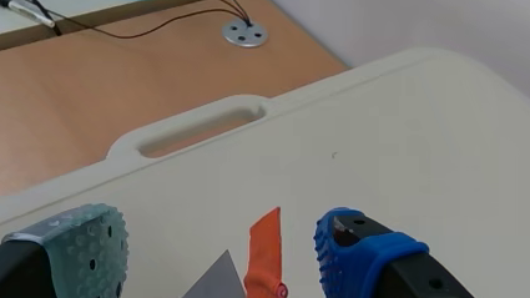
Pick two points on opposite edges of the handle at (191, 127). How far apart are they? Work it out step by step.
Real span ≈ 12.8 cm
Endpoints: (107, 157), (269, 101)
Apparent span = sqrt((269 - 107)^2 + (157 - 101)^2) = 171 px
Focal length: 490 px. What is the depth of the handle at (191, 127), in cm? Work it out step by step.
Depth = focal length * real span / apparent span = 490 * 12.8 / 171 = 36.7 cm
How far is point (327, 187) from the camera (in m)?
0.334
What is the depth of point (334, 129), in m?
0.368
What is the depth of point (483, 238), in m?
0.323
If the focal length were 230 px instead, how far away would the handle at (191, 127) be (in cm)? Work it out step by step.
Depth = focal length * real span / apparent span = 230 * 12.8 / 171 = 17.2 cm
